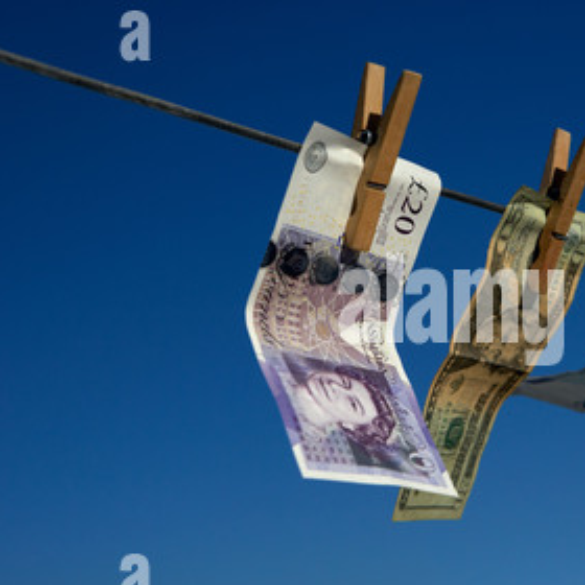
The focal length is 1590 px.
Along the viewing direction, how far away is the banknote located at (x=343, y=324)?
About 62.0 cm.

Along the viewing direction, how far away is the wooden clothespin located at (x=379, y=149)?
About 61.0 cm.

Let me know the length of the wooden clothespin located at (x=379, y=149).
About 7.1 cm.

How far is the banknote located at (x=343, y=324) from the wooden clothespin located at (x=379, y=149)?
About 7.0 cm.

